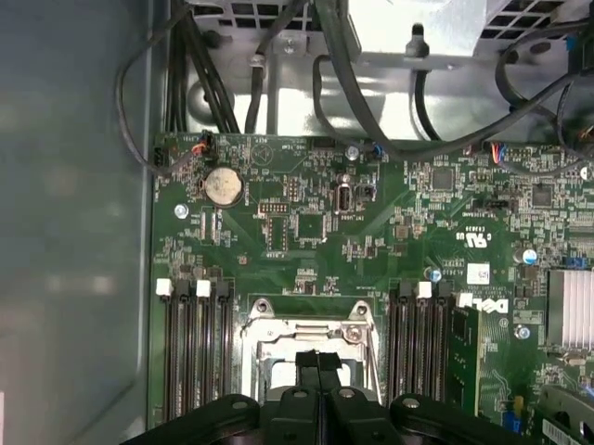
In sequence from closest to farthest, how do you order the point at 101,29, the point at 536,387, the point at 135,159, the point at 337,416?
1. the point at 337,416
2. the point at 101,29
3. the point at 135,159
4. the point at 536,387

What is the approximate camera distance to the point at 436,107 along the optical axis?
22.3 centimetres

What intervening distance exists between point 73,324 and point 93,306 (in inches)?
0.57

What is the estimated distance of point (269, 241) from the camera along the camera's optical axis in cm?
20.7

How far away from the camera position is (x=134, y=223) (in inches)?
7.45

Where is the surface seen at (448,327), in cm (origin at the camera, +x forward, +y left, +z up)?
(20.3, -8.4, -5.6)

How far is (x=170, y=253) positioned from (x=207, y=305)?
3.6 centimetres

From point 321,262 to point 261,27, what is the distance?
0.140 m

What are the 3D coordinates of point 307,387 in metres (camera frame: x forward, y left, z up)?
(0.120, -0.004, -0.053)

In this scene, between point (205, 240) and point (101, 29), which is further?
point (205, 240)

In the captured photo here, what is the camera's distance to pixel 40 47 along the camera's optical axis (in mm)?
114

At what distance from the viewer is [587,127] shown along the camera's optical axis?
0.207 m

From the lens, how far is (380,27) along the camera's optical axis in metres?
0.125

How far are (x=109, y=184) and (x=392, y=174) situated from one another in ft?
0.477

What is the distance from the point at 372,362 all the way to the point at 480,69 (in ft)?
0.614

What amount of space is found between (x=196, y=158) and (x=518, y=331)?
0.208 meters

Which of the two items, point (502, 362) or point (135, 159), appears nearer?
point (135, 159)

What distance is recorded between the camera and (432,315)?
0.205m

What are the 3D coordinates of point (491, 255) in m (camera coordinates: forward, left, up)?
(0.210, -0.112, -0.016)

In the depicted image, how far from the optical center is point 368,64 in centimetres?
13.5

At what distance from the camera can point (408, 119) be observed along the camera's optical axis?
22.2cm

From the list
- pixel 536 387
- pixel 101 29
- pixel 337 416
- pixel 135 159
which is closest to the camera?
pixel 337 416

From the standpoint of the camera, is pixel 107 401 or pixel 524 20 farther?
pixel 524 20
